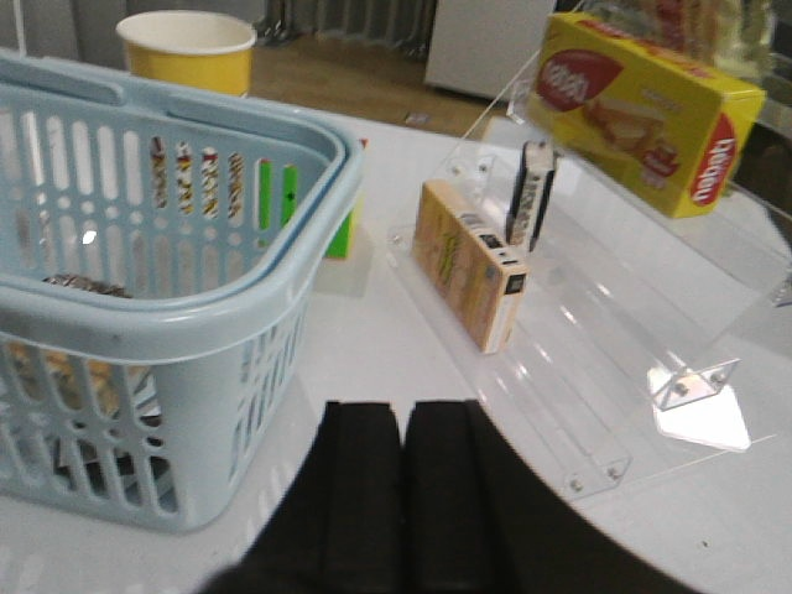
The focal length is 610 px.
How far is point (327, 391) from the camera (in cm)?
45.8
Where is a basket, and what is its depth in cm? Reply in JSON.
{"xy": [199, 203], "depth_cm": 43.5}
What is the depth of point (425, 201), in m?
0.572
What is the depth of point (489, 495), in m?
0.083
